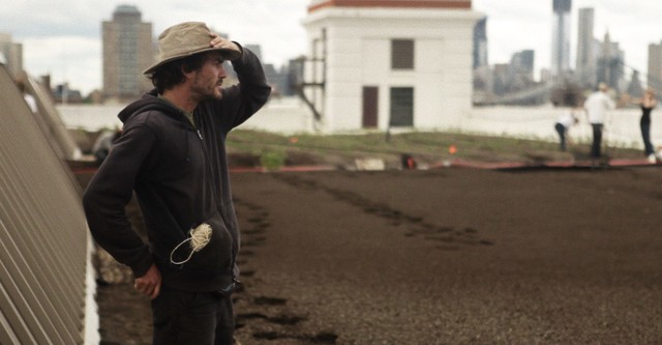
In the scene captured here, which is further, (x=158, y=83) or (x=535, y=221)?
(x=535, y=221)

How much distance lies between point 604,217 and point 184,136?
11037 mm

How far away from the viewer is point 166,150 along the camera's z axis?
13.7 ft

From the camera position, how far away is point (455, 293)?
28.8 ft

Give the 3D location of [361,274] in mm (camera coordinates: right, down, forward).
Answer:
(280, 931, 9812)

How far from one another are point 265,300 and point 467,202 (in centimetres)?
856

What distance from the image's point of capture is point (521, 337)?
7133mm

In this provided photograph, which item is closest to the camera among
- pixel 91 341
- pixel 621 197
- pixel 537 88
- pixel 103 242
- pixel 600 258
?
pixel 103 242

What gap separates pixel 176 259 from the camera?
425 cm

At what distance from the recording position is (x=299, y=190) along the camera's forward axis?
19266mm

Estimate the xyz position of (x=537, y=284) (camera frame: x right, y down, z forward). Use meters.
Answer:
(1.77, 0.96, 9.16)

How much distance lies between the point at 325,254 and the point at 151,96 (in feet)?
22.8

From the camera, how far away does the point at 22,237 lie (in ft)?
16.8

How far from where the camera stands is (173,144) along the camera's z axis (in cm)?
416

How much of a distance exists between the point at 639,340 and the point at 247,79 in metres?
3.60

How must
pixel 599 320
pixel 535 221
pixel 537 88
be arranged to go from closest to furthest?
1. pixel 599 320
2. pixel 535 221
3. pixel 537 88

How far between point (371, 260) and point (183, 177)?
6573 mm

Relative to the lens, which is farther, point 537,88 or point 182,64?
point 537,88

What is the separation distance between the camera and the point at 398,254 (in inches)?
436

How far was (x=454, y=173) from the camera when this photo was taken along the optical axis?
2319cm

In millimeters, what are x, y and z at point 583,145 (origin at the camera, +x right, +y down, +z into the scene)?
(7645, -813, 32281)

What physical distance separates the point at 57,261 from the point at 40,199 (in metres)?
0.93
